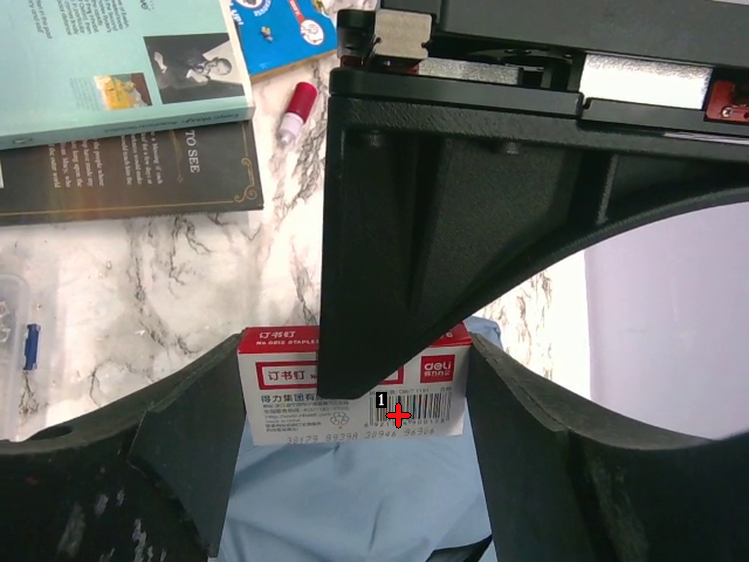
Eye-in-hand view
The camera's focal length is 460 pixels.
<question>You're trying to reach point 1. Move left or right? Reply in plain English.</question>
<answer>Right, no doubt.</answer>
